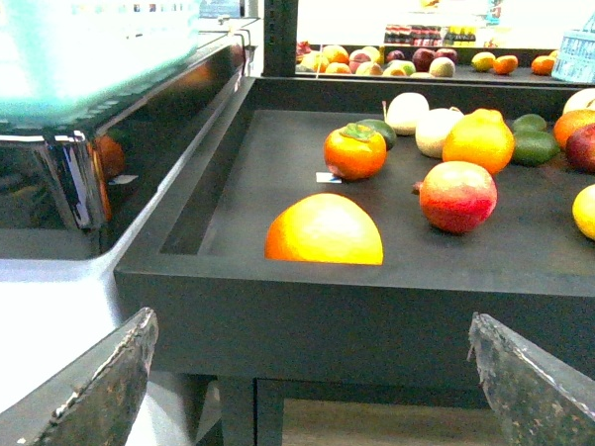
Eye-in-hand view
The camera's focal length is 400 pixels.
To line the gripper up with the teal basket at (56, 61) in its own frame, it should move 12 cm to the left and 5 cm up.
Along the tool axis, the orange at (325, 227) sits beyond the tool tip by 17 cm.
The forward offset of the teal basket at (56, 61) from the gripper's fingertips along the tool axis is 14 cm.
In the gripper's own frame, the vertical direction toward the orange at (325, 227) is down.
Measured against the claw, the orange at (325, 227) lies right.
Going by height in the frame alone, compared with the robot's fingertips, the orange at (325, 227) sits higher.
